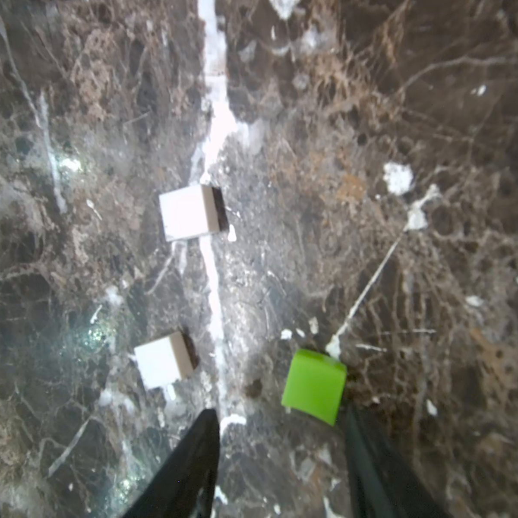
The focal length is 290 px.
> What's the spacing between the jaw tips and the small green cap located at (315,383) in inches?
0.6 inches
